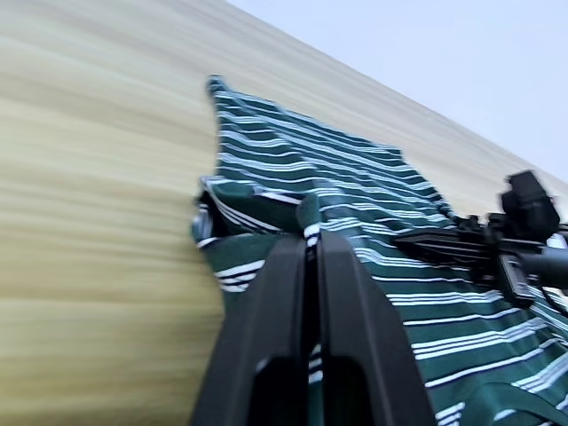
Estimate how far from the lens the spot at [555, 274] is. Measure in inches. Just the number. -> 9.8
What's the z-distance of the spot at [427, 45] from the camera (inches)? Just the number. -> 24.1
camera distance: the spot at [438, 356] less than the spot at [191, 287]? Reply YES or NO. -> NO.
dist the spot at [438, 356] to the spot at [555, 274] (inches)? Just the number. -> 6.5
